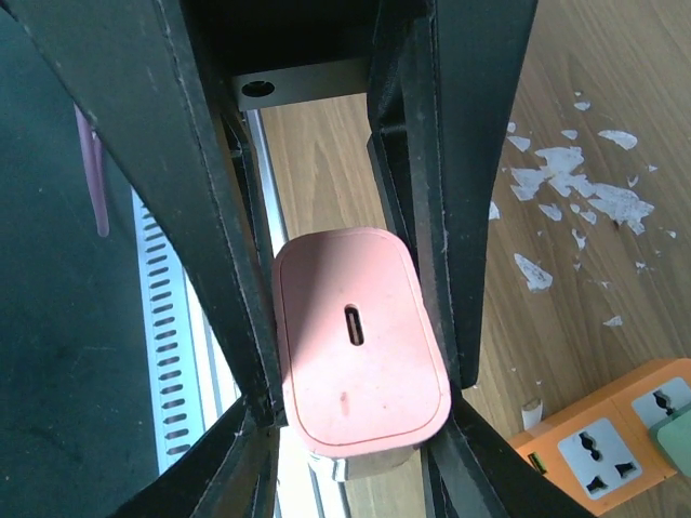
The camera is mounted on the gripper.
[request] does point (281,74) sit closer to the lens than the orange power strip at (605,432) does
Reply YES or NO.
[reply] YES.
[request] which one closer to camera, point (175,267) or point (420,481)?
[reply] Point (420,481) is closest.
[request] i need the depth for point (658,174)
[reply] That's 30.9 centimetres.
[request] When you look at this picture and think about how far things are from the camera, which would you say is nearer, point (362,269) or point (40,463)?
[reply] Point (362,269), it seems.
